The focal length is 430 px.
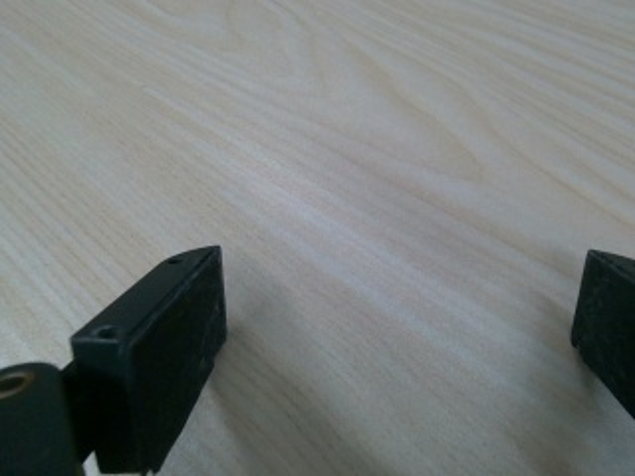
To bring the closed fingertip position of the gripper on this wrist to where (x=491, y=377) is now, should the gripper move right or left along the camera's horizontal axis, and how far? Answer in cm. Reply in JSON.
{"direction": "right", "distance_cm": 2.0}

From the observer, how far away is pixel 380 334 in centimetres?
10.2

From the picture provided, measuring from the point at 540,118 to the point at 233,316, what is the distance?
0.359 ft

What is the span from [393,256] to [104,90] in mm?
111

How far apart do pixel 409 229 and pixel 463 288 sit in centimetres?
2.1

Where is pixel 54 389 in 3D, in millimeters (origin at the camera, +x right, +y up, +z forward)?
(-30, -18, 53)

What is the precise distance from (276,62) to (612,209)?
0.115 metres

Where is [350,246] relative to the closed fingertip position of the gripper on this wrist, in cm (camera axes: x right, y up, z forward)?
(-1.0, 0.4, 0.2)

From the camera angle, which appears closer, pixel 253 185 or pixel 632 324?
pixel 632 324

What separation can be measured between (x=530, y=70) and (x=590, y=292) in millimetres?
94

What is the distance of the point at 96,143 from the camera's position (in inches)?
5.38

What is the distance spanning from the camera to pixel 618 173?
0.118 m

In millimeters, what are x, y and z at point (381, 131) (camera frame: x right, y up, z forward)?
(20, 33, 132)

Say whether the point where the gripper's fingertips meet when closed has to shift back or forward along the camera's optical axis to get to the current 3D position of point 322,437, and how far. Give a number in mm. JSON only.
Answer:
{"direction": "back", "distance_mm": 19}

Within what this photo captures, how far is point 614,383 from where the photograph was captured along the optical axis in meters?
0.073

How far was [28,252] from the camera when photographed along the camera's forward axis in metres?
0.119

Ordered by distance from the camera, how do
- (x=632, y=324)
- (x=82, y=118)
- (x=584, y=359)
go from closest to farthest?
(x=632, y=324)
(x=584, y=359)
(x=82, y=118)

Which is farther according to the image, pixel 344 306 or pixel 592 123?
pixel 592 123

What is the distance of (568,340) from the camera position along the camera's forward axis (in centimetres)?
9.7

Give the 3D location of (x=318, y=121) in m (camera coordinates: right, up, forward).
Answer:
(0.001, 0.036, 0.135)

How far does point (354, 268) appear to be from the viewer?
110mm

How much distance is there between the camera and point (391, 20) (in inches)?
6.17

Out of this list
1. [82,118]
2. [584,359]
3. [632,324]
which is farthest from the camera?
[82,118]

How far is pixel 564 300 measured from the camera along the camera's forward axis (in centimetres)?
10.2

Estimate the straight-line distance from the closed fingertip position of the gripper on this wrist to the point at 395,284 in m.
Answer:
0.007

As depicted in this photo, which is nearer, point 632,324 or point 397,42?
point 632,324

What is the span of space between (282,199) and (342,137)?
0.091 ft
